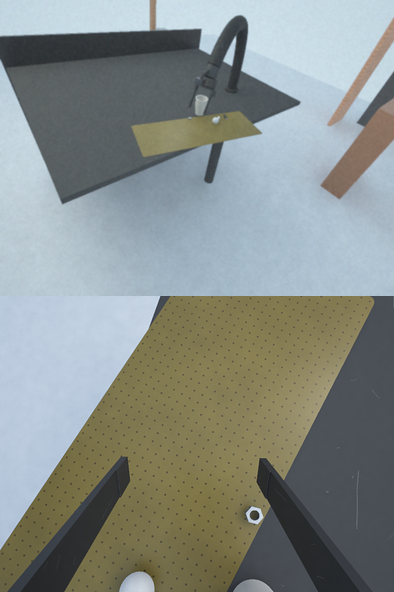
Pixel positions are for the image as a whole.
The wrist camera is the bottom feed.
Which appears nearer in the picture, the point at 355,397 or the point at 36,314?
the point at 355,397

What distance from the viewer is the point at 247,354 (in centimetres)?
25.1

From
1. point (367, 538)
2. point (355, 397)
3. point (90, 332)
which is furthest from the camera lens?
point (90, 332)

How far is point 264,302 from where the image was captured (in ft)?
0.859

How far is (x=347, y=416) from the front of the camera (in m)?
0.236

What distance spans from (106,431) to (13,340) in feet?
5.592

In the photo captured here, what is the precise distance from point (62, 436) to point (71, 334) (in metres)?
0.687

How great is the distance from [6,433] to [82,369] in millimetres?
604

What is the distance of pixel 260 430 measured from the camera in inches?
9.28

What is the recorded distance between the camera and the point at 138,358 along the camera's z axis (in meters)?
0.255

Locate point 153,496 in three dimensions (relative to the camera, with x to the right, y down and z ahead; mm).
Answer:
(-49, 59, 228)

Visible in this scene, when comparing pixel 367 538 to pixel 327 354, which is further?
pixel 327 354

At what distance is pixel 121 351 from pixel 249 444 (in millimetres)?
1343

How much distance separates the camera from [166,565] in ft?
0.709

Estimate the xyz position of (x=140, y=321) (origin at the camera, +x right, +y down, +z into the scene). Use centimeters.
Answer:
(-37.1, -80.9, 133.9)

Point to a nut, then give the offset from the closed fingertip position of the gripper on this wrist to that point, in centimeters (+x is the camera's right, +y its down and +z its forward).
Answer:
[258,517], offset (6.7, 6.1, 8.3)

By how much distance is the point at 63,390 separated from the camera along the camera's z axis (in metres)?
1.280

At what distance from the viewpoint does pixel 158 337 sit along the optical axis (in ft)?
0.850
